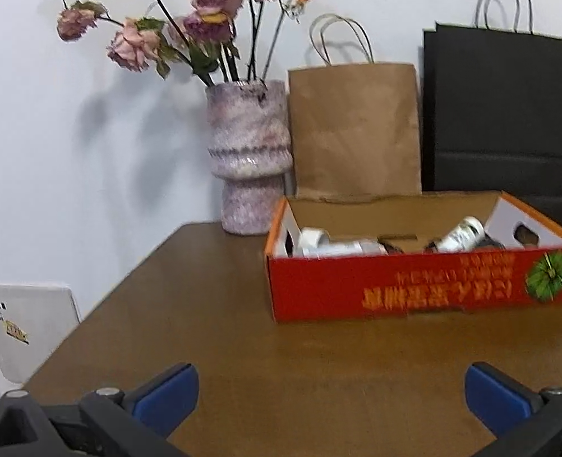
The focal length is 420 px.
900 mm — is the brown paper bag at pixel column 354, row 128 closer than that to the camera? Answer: yes
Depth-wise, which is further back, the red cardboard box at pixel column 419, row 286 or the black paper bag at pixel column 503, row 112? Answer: the black paper bag
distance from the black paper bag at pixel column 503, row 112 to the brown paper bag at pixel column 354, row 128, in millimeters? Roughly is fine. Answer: 235 mm
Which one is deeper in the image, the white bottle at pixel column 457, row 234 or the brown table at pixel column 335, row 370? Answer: the white bottle
